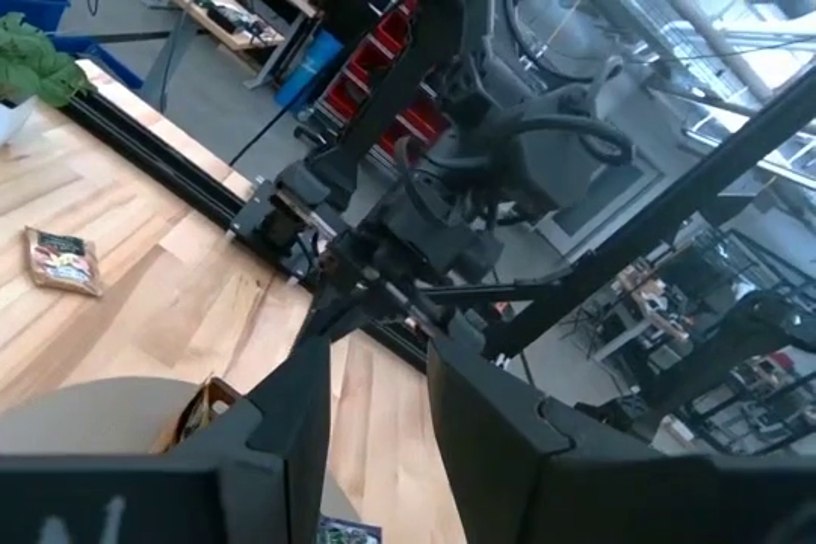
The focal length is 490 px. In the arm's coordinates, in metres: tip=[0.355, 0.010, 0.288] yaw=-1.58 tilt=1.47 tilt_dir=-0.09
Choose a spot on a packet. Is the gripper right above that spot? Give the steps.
Packet: at (62, 257)
Going straight down, the gripper lands: below the picture
Error right in the picture ≈ -0.132 m
Error up in the picture ≈ 0.323 m
Picture right, in the arm's axes = (cos(yaw), sin(yaw)) = (cos(-1.58), sin(-1.58)) = (-0.009, -1.000)
Picture up, in the arm's axes = (-sin(yaw), cos(yaw)) = (1.000, -0.009)
Move = error right × picture right + error up × picture up = -0.132 × (-0.009, -1.000) + 0.323 × (1.000, -0.009) = (0.324, 0.129) m
New position = tip + move = (0.355, 0.010) + (0.324, 0.129) = (0.679, 0.139) m
Length of the move = √(0.324² + 0.129²) = 0.349 m
Lined up (within 0.02 m)? 0.349 ≥ 0.02, so no
